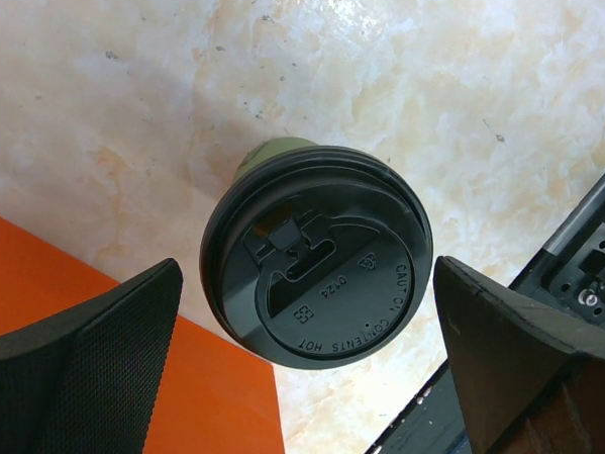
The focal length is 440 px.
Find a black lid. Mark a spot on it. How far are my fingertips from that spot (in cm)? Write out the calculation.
Where the fingertips would meet: pixel (307, 268), depth ≈ 14.9 cm
Black lid: pixel (316, 262), depth ≈ 14.3 cm
Ahead = object depth - fingertip depth = 14.3 - 14.9 = -0.6 cm
Right of the fingertips ≈ 0.3 cm
Down from the fingertips ≈ -0.3 cm
Distance = sqrt(ahead^2 + right^2 + down^2) = sqrt((-0.6)^2 + 0.3^2 + (-0.3)^2) = 0.7 cm
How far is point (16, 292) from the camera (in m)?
0.200
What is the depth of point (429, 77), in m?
0.261
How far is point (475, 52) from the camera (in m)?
0.260
